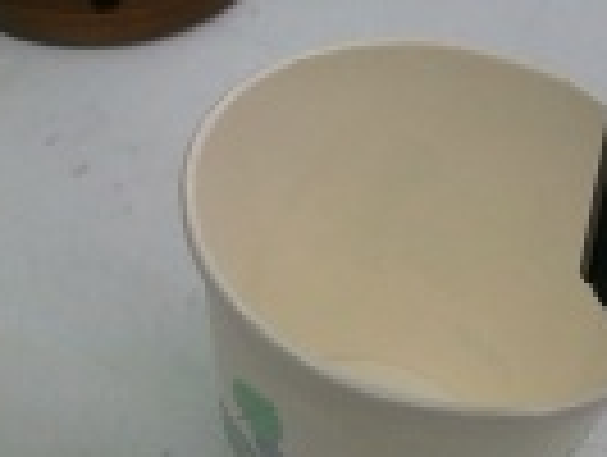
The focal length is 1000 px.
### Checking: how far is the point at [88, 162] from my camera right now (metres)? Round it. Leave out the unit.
0.26

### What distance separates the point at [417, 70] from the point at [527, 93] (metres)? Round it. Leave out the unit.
0.02

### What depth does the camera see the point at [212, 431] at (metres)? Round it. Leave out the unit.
0.20

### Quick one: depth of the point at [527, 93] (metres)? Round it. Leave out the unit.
0.16

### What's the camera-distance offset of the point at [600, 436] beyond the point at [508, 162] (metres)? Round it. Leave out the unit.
0.04

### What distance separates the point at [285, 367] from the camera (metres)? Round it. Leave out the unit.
0.12

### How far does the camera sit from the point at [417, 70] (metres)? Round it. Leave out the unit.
0.17

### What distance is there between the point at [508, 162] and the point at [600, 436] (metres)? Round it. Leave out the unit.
0.07

